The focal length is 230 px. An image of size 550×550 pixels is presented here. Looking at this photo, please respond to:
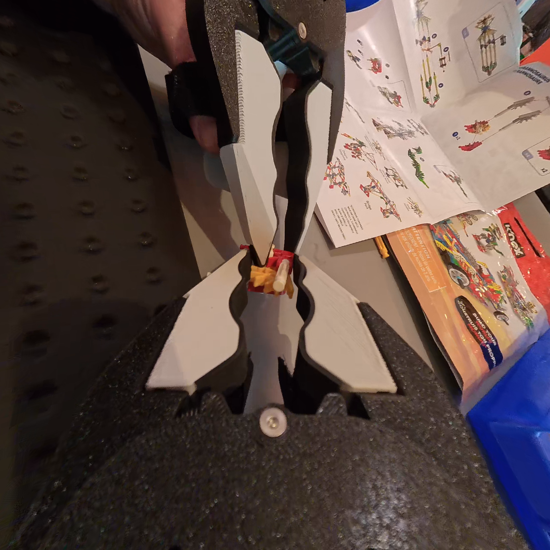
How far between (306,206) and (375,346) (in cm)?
9.2

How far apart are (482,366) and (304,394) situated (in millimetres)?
170

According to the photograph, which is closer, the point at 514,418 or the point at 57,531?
the point at 57,531

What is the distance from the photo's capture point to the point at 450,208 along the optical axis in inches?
10.42

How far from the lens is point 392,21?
363 millimetres

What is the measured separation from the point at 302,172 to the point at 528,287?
38.3cm

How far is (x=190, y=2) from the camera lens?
0.285 feet

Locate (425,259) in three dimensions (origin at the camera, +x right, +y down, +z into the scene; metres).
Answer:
(0.145, -0.014, 0.221)

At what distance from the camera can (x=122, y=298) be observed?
0.114 metres

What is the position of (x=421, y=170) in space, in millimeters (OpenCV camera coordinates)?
(180, -128, 283)

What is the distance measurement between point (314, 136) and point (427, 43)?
0.432 meters

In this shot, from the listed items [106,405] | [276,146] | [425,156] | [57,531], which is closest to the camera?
[57,531]

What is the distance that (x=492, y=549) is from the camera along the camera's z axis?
0.036 meters

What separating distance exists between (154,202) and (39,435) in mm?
117

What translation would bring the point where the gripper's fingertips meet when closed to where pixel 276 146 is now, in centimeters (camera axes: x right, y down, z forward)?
(0.0, -6.9, -0.2)

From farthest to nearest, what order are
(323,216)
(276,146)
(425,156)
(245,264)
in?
(425,156) → (323,216) → (276,146) → (245,264)

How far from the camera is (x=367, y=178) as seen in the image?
234 millimetres

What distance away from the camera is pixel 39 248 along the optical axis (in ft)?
0.354

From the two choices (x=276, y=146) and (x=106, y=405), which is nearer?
(x=106, y=405)

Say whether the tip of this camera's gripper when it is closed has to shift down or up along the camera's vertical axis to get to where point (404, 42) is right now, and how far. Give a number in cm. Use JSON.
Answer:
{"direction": "up", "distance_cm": 35.5}

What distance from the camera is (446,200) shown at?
0.269 m

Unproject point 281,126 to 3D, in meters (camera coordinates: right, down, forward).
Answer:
(0.004, -0.092, 0.143)

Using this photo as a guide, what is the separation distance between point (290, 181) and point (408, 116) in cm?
35.1

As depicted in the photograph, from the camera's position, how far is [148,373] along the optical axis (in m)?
0.065

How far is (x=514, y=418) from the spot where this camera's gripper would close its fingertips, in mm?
208

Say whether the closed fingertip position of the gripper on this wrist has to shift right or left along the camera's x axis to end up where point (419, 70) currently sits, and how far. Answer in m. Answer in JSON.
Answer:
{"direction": "right", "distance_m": 0.231}

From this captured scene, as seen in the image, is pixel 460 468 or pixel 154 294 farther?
pixel 154 294
